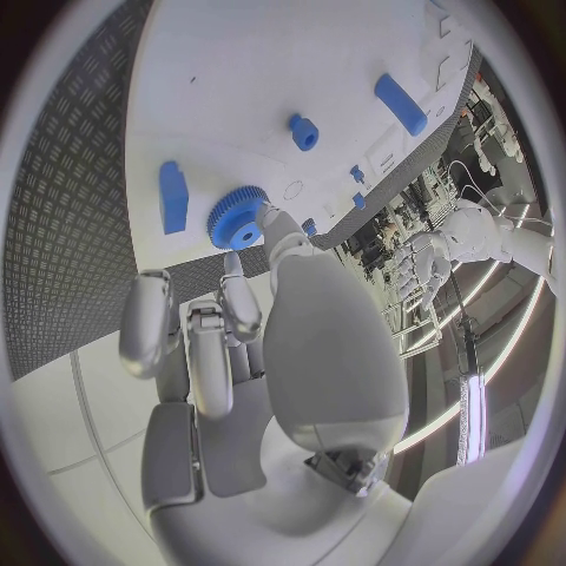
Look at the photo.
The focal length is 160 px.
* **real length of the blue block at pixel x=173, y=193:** 3.1cm
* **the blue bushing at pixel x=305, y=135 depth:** 6.9cm
